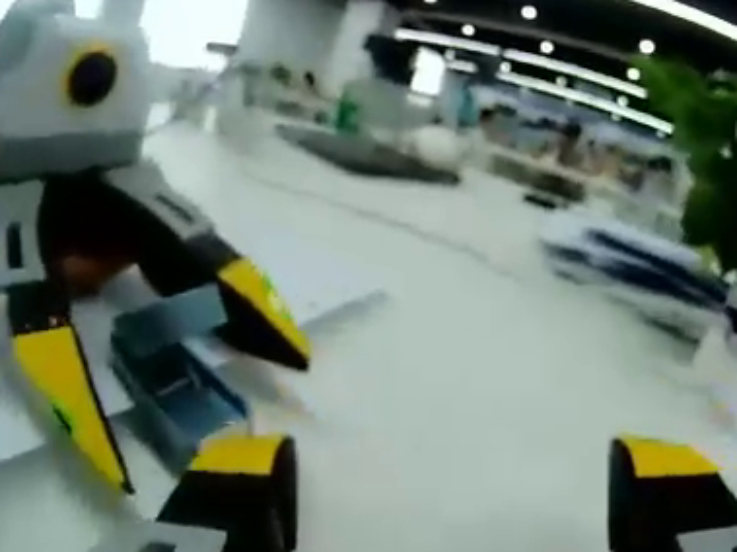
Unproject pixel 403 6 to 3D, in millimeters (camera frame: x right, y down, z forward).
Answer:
(317, -3520, 4600)

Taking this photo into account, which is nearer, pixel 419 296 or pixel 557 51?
pixel 419 296

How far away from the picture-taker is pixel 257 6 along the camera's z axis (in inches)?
170.32

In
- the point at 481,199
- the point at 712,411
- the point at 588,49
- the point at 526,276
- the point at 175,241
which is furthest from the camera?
the point at 588,49

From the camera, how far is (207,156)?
1.703ft

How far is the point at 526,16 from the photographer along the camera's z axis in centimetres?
409.1

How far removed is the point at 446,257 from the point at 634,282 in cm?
20.5

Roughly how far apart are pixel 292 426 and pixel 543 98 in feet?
17.10

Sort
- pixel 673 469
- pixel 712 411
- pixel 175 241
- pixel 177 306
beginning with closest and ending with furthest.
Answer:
pixel 673 469 → pixel 177 306 → pixel 175 241 → pixel 712 411

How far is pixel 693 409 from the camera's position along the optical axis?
182 millimetres

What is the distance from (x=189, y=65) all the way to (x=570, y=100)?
4559 mm

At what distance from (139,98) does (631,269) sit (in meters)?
0.44

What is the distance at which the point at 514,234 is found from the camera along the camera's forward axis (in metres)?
0.48

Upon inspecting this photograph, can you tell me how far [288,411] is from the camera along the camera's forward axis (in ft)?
0.49

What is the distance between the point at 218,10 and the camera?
3.97 metres

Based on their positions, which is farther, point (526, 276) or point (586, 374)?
point (526, 276)

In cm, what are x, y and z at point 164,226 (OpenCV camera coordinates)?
(-8.5, -1.9, 15.4)

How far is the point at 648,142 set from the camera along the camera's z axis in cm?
404.1

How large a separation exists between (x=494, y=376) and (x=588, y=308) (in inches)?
6.40

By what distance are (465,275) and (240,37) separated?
17.270 ft

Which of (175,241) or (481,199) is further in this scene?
(481,199)

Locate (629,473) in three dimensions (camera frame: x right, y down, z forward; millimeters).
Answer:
(59, 49, 76)

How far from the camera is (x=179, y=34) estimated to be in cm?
374.1
